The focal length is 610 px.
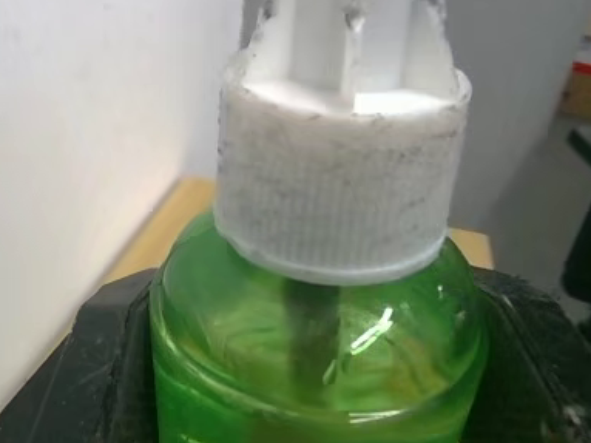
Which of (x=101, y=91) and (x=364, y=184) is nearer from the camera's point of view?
(x=364, y=184)

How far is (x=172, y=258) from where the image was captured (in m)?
0.073

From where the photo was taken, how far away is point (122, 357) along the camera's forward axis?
0.210ft

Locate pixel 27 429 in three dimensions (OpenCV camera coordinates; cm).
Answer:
(-2.7, 2.1, 5.8)

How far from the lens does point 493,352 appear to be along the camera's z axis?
0.244 feet

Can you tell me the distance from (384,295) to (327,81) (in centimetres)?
2.4

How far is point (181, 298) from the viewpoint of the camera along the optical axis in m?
0.068

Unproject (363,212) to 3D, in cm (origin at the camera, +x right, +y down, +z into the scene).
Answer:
(0.6, -0.1, 5.8)

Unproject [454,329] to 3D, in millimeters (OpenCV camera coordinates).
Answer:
(18, 12, 70)

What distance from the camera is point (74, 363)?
64mm

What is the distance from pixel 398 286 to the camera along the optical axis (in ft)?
0.218

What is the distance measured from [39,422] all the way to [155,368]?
0.051ft

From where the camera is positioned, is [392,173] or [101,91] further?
[101,91]

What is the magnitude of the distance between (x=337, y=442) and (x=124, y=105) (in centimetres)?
37.6

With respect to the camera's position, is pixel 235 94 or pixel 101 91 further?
pixel 101 91

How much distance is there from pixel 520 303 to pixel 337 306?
26 millimetres

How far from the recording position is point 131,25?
394 mm

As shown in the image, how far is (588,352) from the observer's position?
0.069 meters

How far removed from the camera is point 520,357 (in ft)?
0.227
